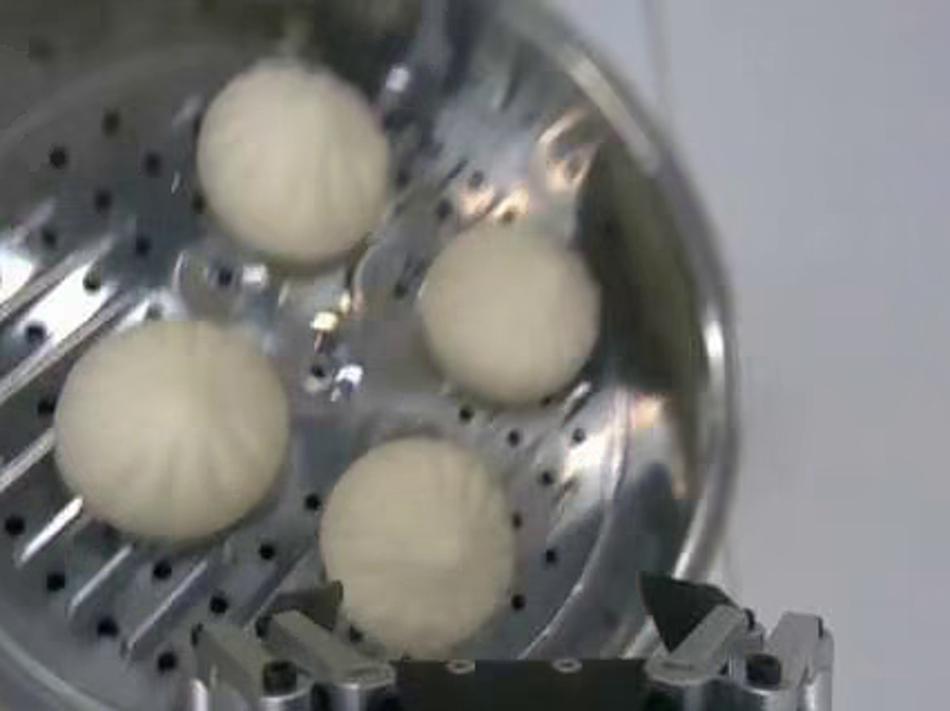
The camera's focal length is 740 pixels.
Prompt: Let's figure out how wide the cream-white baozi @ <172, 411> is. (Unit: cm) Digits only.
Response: 7.2

